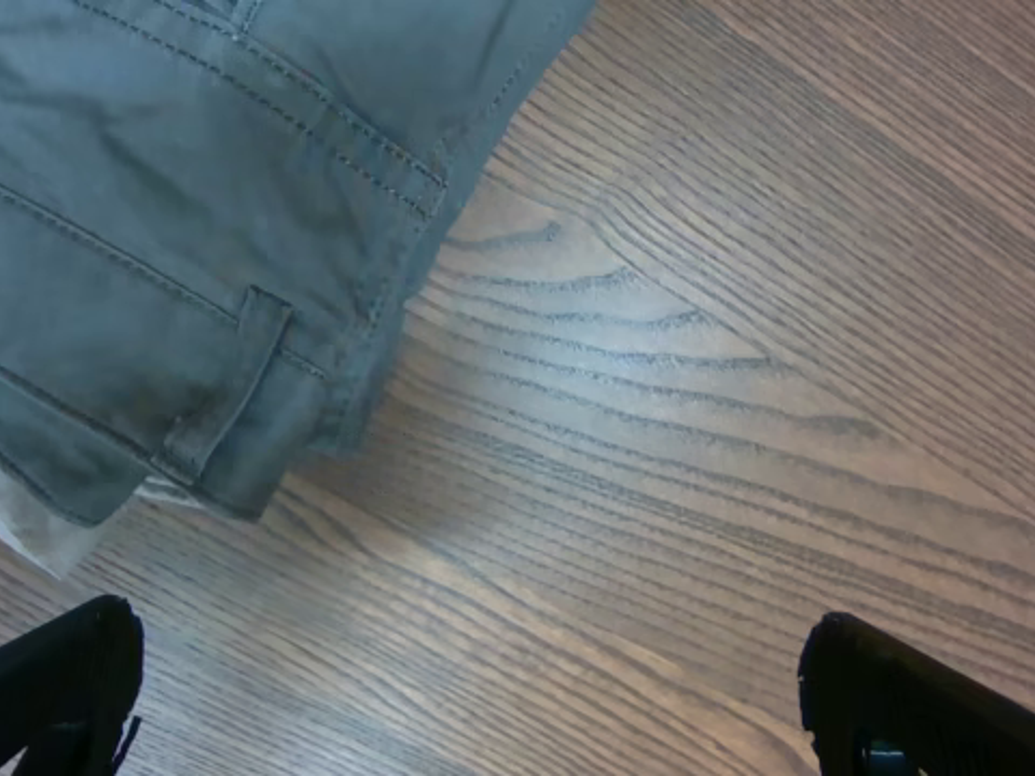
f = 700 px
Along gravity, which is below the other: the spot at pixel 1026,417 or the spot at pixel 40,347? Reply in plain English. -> The one that's lower is the spot at pixel 1026,417.
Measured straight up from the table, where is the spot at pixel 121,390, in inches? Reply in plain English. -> Measured up from the table, the spot at pixel 121,390 is at 3.2in.
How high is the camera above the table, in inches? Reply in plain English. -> The camera is 9.6in above the table.
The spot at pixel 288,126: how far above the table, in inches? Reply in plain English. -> The spot at pixel 288,126 is 3.2in above the table.
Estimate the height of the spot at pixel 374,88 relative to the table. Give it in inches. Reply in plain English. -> Relative to the table, the height of the spot at pixel 374,88 is 3.1in.
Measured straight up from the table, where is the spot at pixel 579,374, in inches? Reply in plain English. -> The spot at pixel 579,374 is 0.0in above the table.
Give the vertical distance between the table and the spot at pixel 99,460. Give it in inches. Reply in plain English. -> Relative to the table, the height of the spot at pixel 99,460 is 2.7in.
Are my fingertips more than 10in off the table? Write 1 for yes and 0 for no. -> 0.
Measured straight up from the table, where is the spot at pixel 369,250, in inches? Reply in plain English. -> The spot at pixel 369,250 is 3.0in above the table.
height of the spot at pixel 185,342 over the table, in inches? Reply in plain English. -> Relative to the table, the height of the spot at pixel 185,342 is 3.2in.
